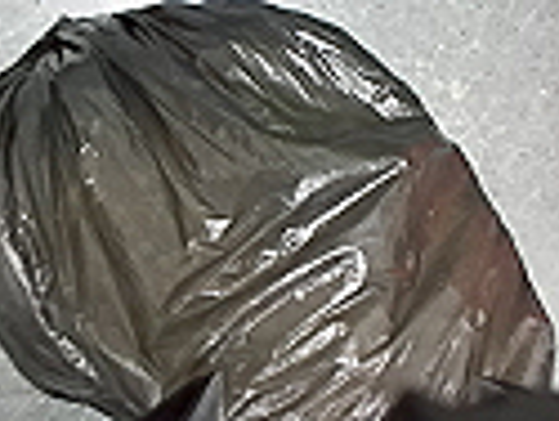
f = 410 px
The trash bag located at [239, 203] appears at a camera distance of 141 mm.
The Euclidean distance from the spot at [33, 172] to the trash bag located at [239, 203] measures 72 mm.
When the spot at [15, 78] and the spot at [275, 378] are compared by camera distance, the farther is the spot at [15, 78].
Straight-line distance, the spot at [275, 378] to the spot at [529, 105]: 529 mm.
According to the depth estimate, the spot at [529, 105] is 513 mm from the camera.
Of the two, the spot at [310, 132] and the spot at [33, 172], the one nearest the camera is the spot at [33, 172].
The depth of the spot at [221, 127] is 146 mm.
